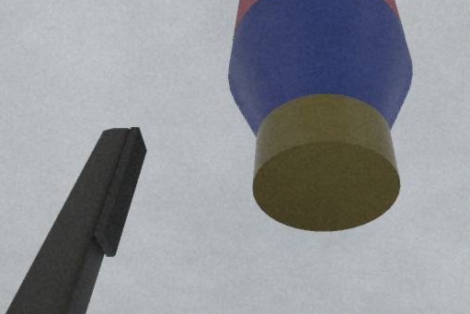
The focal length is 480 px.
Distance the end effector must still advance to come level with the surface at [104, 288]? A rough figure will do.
It's 0.08 m.
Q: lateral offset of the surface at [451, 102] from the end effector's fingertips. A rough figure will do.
That's 0.06 m right.
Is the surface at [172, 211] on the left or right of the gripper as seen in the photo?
Confirmed: left.
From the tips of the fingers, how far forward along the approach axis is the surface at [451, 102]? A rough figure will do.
I'd say 0.09 m.
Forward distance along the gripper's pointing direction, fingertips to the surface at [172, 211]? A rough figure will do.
0.08 m ahead.
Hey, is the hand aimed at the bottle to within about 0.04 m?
yes
